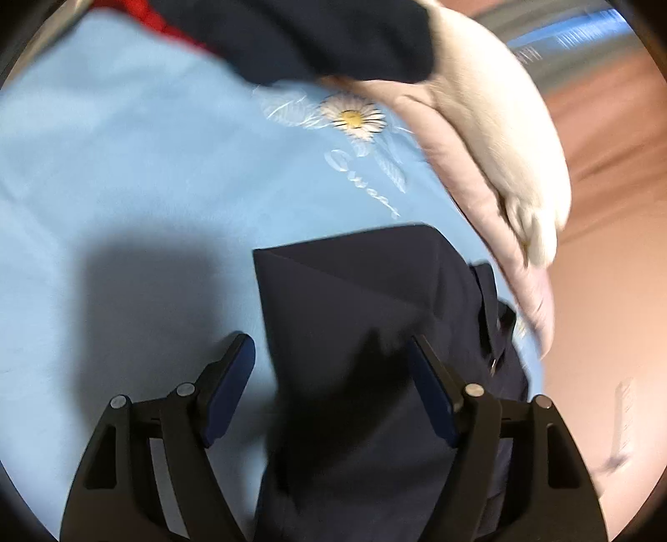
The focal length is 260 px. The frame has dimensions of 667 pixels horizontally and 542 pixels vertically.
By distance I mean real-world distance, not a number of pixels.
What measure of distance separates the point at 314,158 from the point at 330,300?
109 mm

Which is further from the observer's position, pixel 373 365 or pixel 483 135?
pixel 483 135

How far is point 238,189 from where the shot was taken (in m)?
0.14

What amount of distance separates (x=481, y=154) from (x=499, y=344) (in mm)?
260

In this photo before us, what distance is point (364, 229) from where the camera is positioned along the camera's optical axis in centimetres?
19.0

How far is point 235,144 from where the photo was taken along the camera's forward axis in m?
0.14

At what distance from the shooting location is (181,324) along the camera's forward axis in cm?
10.5

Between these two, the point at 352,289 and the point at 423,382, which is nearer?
the point at 423,382

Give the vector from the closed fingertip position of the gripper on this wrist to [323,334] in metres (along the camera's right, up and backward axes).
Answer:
(-0.004, 0.003, -0.004)

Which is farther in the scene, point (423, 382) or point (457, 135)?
point (457, 135)

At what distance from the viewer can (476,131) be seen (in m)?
0.26

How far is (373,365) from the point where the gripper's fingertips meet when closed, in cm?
2.8

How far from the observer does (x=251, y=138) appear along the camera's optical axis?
153 millimetres

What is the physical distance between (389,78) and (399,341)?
0.713 ft

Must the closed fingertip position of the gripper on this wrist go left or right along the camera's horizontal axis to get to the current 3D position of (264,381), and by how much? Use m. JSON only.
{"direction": "left", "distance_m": 0.034}

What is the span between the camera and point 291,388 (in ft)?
0.41

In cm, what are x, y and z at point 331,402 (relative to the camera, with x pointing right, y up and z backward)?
(0.0, -6.6, -12.3)

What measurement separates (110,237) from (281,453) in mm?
139

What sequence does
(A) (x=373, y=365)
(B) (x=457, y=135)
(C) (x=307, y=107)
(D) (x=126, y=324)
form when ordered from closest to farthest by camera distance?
(D) (x=126, y=324), (A) (x=373, y=365), (C) (x=307, y=107), (B) (x=457, y=135)

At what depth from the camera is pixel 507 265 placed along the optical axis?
0.41 metres

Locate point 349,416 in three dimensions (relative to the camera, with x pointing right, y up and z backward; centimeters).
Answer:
(0.9, -7.3, -11.9)

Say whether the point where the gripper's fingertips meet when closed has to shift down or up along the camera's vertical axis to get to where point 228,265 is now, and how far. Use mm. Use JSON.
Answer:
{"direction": "up", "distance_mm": 39}

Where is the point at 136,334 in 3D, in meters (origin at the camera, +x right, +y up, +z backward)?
(-0.088, -0.027, -0.090)

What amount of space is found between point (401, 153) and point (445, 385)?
0.862 ft

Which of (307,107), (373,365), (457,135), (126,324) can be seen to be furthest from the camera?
(457,135)

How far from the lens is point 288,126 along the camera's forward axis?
176mm

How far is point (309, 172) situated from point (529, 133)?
1.062 ft
